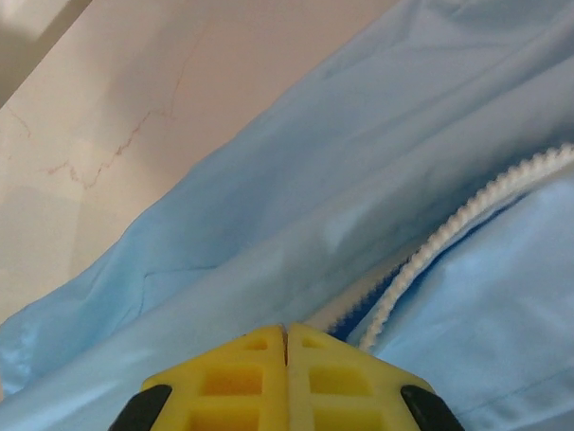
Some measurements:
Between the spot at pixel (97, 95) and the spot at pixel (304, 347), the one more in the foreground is the spot at pixel (304, 347).
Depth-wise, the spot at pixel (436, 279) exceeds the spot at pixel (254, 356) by 0.061 meters.
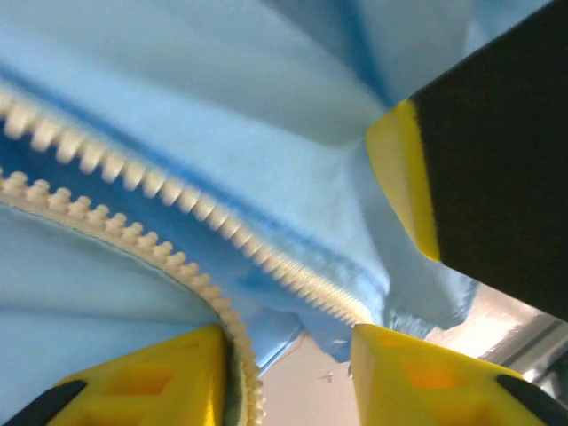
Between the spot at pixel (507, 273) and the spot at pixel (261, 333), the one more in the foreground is the spot at pixel (507, 273).
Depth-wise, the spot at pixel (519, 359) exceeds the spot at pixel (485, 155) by 0.174 meters.
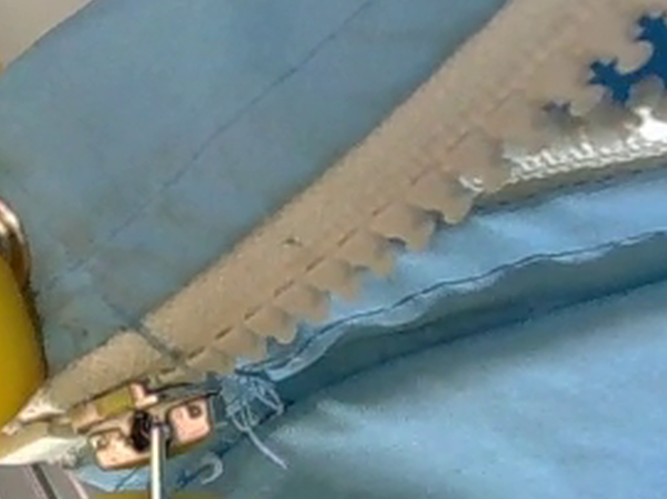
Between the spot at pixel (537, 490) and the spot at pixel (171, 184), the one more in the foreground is the spot at pixel (171, 184).
